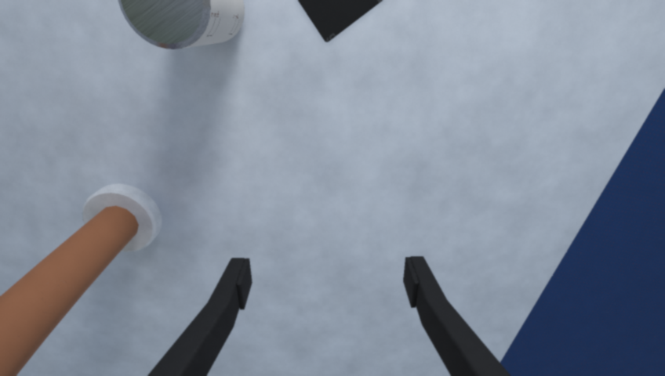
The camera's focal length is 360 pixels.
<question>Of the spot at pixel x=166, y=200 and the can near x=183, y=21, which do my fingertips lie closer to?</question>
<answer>the can near x=183, y=21</answer>
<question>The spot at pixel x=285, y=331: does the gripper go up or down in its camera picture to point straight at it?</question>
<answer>down</answer>
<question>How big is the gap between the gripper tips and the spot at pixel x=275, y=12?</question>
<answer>approximately 307 millimetres</answer>
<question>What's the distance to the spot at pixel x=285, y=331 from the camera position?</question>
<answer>approximately 548 millimetres</answer>
